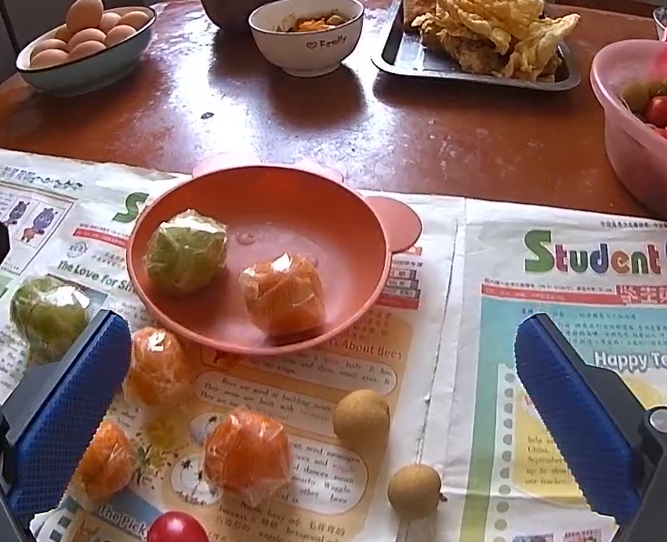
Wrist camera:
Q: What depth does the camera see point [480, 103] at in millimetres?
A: 398 millimetres
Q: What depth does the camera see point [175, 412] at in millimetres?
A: 230 millimetres
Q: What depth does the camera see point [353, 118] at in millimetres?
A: 393 millimetres
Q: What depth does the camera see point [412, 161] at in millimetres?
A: 350 millimetres
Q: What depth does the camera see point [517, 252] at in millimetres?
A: 281 millimetres
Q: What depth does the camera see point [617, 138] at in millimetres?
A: 295 millimetres
